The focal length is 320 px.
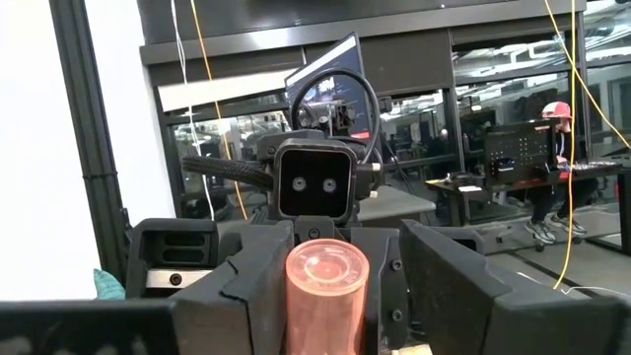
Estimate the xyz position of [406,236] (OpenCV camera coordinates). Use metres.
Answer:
(0.026, 0.018, 0.098)

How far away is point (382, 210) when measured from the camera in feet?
3.024

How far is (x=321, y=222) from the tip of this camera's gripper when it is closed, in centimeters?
5.8

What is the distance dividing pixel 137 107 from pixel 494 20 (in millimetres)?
3768

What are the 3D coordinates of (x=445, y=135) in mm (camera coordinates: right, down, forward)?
(1367, -459, 3541)

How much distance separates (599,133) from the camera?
329.9cm

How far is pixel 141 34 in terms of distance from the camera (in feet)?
10.681

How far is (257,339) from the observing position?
0.215 feet

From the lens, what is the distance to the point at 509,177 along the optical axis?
1997 mm

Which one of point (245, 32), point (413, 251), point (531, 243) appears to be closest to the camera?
point (413, 251)

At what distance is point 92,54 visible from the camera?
0.472 metres

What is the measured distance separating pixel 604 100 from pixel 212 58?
4.160 metres

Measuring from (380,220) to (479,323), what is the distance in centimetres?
81.9

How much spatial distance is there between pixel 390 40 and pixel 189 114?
2.250 meters

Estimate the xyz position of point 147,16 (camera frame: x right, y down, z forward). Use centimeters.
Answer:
(-175.9, -161.8, 319.1)

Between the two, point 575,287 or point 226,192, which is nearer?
point 575,287

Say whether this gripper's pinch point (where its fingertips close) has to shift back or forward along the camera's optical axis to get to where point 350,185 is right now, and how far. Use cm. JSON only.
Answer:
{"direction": "forward", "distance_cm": 5.9}

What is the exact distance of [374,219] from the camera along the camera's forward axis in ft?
2.823

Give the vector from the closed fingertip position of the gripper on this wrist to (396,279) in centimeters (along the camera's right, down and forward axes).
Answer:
(2.1, 2.5, 2.6)

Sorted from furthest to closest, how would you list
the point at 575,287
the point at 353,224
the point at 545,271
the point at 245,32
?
the point at 245,32 → the point at 545,271 → the point at 575,287 → the point at 353,224

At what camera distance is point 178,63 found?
328.7 cm

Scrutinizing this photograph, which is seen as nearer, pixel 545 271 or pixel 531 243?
pixel 545 271

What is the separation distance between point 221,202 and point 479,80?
122.38 inches

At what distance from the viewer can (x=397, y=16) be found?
3274 mm

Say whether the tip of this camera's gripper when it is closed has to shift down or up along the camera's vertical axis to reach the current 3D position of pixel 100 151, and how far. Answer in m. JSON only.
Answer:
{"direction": "up", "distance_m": 0.057}

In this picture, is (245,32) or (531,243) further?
(245,32)

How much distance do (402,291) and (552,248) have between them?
316.6cm
